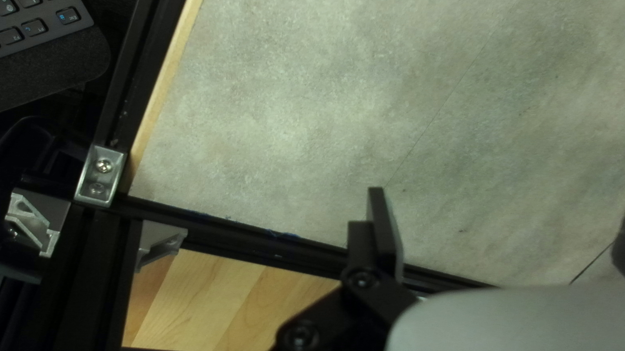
distance camera the metal bracket at (101, 175)
Give it in mm. A rough figure will do. Spell it out.
two hundred fifty-four millimetres
Give me the depth of the keyboard at (17, 18). Give it in mm. A rough figure will do. Spell it out.
three hundred forty-seven millimetres
how far is it the metal bracket at (101, 175) to the keyboard at (17, 18)
Give it in mm. A rough figure will do. Spell it out.
one hundred ninety millimetres
In terms of depth, which comes first from the camera: the point at (375, 178) or the point at (162, 337)?
the point at (375, 178)
Relative to the camera, is the point at (434, 193) nearer than the point at (115, 236)? Answer yes or no.
no
